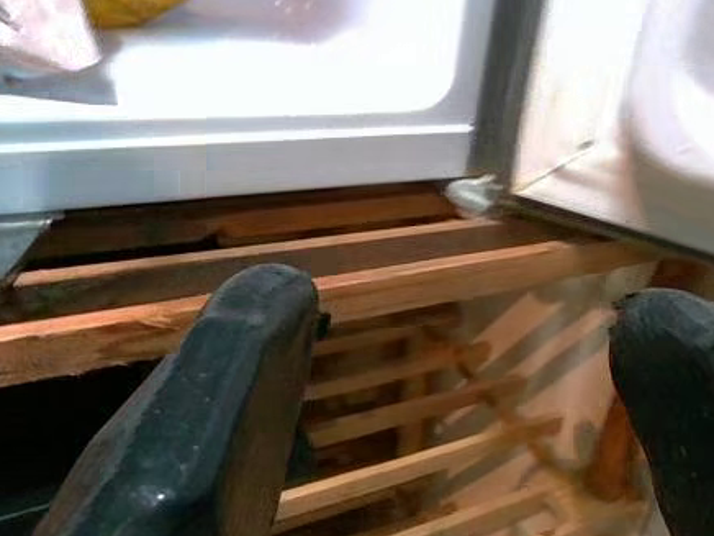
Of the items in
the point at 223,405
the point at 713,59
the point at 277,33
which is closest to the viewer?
the point at 223,405

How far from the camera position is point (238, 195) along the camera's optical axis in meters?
0.265

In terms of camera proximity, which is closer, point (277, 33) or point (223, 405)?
point (223, 405)

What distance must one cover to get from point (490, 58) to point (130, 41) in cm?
16.2

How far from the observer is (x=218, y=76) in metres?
0.273

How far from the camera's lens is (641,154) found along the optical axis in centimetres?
16.6

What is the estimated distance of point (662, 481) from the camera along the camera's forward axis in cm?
8.4

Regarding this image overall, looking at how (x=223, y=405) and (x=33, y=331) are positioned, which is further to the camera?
(x=33, y=331)

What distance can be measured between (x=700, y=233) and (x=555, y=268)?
5.6 centimetres

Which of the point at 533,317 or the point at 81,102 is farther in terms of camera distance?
the point at 533,317

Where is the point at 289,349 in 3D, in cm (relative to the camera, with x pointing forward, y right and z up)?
(8.4, -0.8, -1.0)

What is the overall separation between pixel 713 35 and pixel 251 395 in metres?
0.145

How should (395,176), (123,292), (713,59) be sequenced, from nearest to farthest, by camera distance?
1. (713,59)
2. (123,292)
3. (395,176)

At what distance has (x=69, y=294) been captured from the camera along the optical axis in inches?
8.09

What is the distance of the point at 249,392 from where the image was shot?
0.068 meters

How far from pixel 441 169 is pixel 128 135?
0.419ft

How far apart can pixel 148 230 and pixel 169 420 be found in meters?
0.201

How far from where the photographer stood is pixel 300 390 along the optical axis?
0.312 ft

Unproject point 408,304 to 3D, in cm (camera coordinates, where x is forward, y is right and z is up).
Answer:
(23.1, 1.8, -1.3)

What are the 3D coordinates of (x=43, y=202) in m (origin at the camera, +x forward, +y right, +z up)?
(0.229, -0.104, 0.022)

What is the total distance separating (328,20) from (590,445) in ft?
0.946

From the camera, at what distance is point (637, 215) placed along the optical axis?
0.225 m

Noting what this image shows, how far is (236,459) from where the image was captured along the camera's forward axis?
0.064 m
